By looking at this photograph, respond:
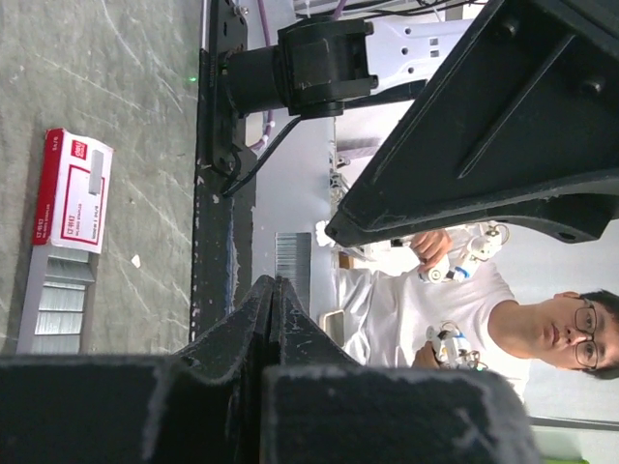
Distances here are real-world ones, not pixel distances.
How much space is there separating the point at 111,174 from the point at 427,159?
234mm

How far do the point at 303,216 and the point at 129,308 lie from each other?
0.425 metres

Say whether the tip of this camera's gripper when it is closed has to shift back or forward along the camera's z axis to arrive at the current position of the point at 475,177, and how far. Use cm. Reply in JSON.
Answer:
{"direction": "back", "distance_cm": 2.1}

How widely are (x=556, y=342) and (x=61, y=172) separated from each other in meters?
1.060

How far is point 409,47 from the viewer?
0.382 meters

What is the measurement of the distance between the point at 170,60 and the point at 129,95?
0.238 feet

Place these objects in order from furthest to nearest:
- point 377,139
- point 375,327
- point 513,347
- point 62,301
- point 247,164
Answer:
point 377,139 → point 375,327 → point 513,347 → point 247,164 → point 62,301

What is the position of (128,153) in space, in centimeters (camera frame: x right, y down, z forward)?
(-13.3, -5.8, 30.1)

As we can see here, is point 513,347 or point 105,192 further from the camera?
point 513,347

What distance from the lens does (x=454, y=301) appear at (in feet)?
3.833

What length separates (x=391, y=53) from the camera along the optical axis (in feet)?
1.250

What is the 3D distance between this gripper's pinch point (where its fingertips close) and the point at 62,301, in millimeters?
154

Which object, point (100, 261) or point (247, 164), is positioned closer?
point (100, 261)

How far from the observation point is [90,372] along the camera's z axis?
0.108 feet

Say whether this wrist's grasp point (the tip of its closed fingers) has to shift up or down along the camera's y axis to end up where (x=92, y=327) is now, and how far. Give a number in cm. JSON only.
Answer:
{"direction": "down", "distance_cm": 4.2}

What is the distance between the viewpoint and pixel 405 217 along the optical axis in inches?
5.04

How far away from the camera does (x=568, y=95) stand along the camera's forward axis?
12.8 cm

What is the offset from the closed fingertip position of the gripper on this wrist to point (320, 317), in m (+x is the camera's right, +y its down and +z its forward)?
(0.032, 0.134, 0.597)

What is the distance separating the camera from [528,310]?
105.9 centimetres

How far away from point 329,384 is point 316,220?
0.736m

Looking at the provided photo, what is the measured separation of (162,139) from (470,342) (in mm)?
1020

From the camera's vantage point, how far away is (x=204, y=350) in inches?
3.16

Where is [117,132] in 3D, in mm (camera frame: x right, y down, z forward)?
(-136, -70, 290)

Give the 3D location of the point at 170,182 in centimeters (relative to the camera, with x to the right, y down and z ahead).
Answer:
(-11.8, -4.2, 34.9)

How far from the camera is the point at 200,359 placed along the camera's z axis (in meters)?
0.075

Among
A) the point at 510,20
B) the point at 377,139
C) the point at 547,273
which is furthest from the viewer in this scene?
the point at 547,273
